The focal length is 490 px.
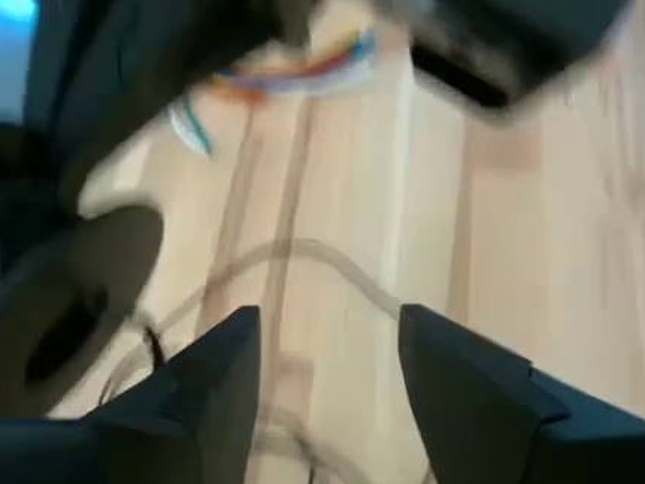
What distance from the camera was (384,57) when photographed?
0.394 meters

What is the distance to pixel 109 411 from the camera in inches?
2.36

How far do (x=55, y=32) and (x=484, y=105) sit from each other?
0.106m

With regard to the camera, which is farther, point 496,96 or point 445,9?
point 496,96

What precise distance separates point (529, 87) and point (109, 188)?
0.370 meters

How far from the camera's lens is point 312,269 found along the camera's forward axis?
328 mm

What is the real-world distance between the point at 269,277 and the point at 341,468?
0.129 m

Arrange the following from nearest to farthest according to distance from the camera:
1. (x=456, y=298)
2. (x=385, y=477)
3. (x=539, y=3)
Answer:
(x=539, y=3), (x=385, y=477), (x=456, y=298)

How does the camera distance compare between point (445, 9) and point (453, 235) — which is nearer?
point (445, 9)

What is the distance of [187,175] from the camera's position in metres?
0.386

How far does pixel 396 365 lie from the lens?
0.953 feet

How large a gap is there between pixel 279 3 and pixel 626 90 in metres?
0.316

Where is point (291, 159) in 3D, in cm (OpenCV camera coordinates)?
(-2.4, -6.3, 37.1)

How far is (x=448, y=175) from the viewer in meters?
0.337

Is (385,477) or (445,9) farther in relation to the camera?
(385,477)

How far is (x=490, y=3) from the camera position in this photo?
0.296 ft

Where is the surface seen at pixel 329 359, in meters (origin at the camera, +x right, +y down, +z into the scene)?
(0.003, 0.073, 0.300)

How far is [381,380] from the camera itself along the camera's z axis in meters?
0.288

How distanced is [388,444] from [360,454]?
0.017m

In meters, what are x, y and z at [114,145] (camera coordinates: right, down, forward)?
(-0.051, -0.024, 0.115)

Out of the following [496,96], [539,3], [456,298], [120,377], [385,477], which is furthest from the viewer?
[120,377]

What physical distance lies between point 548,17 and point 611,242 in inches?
9.86

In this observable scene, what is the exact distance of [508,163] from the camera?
331 millimetres
